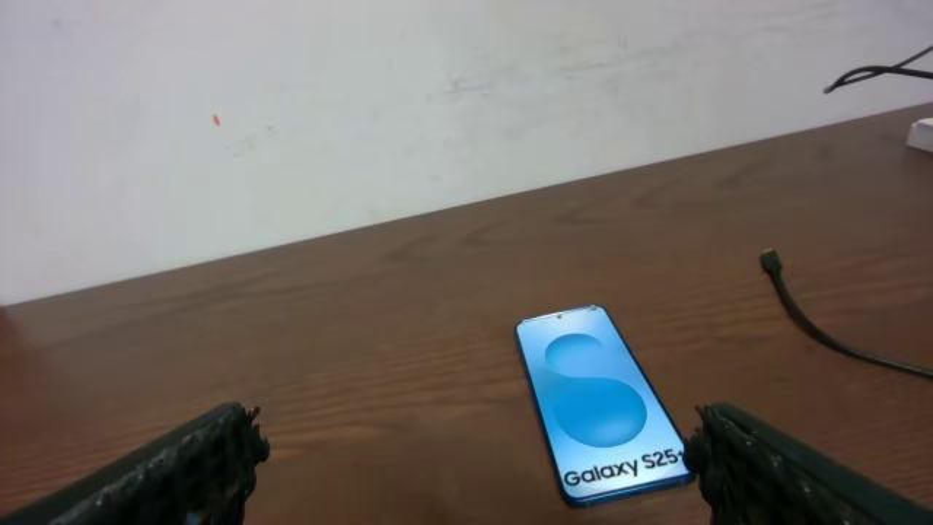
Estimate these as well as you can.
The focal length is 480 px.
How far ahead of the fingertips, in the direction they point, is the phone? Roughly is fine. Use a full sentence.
Projected onto the approach axis, the distance from the fingertips to the phone comes to 134 mm.
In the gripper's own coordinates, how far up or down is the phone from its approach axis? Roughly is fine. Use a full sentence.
The up/down offset of the phone from the tool axis, in the gripper's own frame, is 137 mm down.
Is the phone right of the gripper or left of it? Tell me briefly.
The phone is positioned to the gripper's right.
